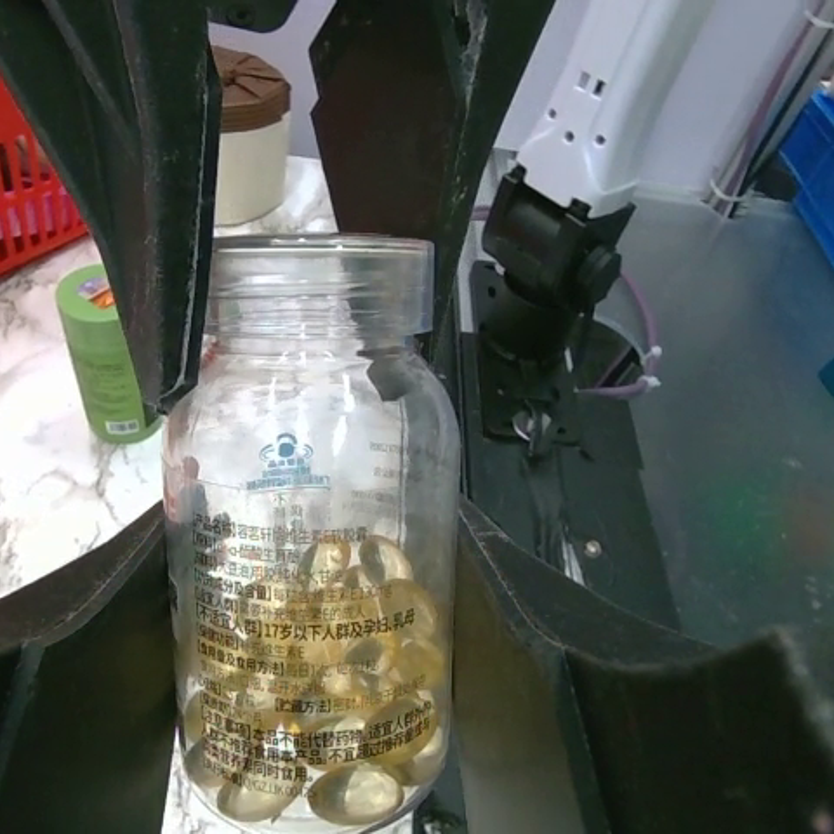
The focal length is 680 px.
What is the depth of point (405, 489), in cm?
10.3
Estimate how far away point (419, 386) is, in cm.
10.4
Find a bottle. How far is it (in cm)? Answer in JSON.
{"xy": [311, 450], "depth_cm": 9.7}
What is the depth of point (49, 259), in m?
0.548
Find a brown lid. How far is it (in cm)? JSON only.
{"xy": [258, 91], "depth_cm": 54.2}
